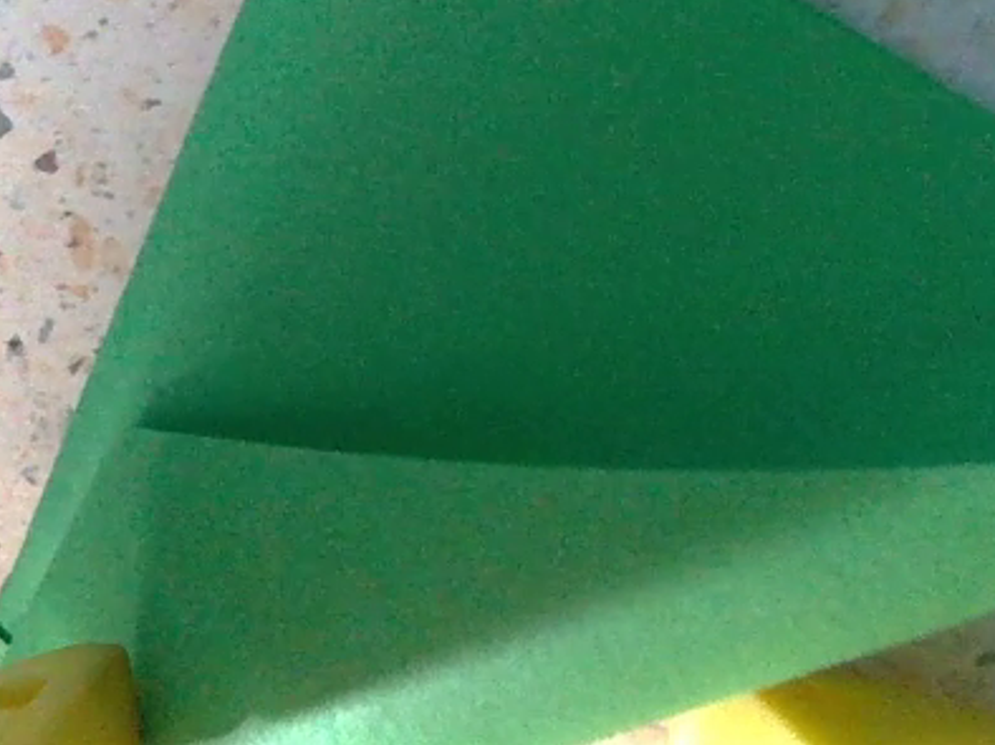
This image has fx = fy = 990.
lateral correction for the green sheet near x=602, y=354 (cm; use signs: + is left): -1.4
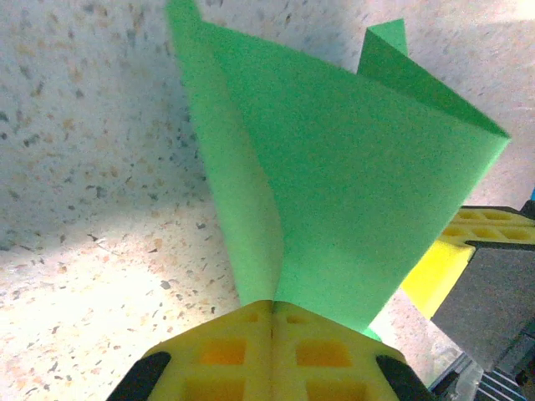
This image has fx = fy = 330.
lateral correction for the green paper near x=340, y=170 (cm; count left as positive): -1.8
